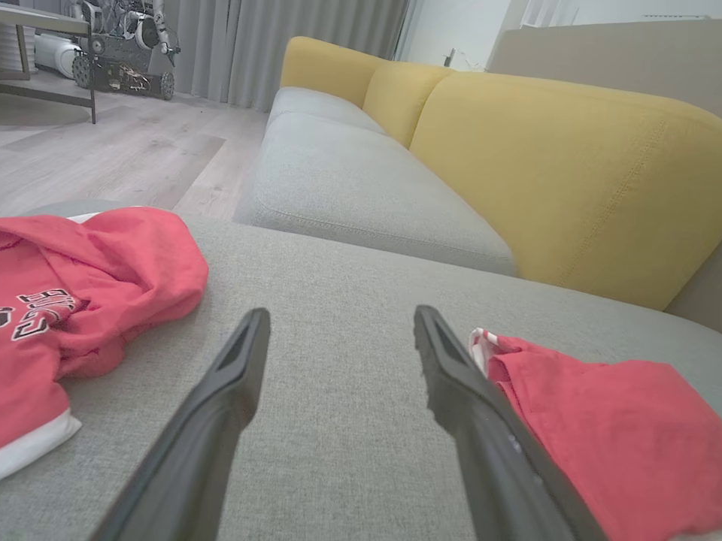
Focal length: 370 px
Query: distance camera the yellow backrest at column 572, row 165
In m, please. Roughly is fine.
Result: 0.74 metres.
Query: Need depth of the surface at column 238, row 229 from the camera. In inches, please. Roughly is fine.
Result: 18 inches.
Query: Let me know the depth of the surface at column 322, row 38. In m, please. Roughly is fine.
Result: 3.25 metres.
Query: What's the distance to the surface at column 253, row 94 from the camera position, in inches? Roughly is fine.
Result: 133 inches.
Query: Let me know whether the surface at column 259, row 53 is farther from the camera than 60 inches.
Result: Yes.
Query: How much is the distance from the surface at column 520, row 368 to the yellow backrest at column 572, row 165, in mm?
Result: 632 millimetres.
